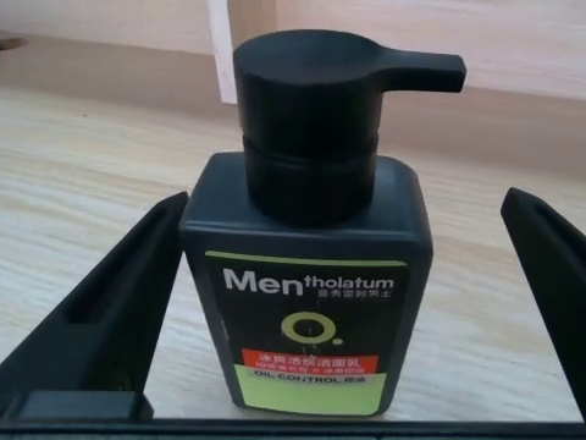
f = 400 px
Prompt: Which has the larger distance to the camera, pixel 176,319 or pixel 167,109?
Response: pixel 167,109

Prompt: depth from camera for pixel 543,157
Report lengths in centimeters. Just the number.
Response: 27.0

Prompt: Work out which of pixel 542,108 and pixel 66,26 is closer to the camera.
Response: pixel 542,108

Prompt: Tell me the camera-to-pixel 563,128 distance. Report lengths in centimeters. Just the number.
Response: 29.5

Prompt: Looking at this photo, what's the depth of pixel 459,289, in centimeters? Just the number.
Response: 19.6

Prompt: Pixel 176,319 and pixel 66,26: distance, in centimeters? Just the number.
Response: 44.2

